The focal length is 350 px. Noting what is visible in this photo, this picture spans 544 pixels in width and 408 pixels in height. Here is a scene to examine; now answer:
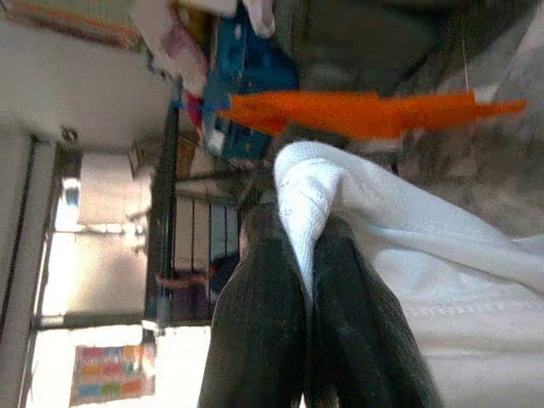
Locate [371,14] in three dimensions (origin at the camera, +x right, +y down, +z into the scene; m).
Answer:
(0.242, -0.483, 0.874)

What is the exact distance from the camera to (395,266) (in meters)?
0.104

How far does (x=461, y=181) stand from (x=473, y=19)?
0.443 m

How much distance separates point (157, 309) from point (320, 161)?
2.862 feet

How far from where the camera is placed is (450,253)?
0.339 ft

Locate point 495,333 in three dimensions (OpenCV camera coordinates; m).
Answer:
(0.065, 0.039, 0.103)

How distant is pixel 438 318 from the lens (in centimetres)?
10.2

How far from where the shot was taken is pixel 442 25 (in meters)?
0.925

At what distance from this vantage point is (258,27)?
90.3 centimetres

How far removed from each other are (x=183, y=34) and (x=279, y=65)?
1.029 feet

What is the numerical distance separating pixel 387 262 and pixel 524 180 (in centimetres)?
95.0

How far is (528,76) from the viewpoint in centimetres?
84.7

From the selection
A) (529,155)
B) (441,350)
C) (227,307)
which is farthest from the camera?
(529,155)

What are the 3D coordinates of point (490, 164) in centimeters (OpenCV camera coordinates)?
(58.2, -10.7, 93.2)

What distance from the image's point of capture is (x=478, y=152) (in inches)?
38.07

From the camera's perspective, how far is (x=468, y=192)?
39.25 inches

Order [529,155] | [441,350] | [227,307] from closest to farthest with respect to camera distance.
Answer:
[227,307]
[441,350]
[529,155]

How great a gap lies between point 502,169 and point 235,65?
2.557 ft

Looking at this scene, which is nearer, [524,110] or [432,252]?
[432,252]

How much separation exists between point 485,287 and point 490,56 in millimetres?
1075

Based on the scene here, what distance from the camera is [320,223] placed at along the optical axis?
0.074 metres

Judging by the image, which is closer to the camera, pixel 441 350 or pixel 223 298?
pixel 223 298

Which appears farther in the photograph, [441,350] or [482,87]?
[482,87]
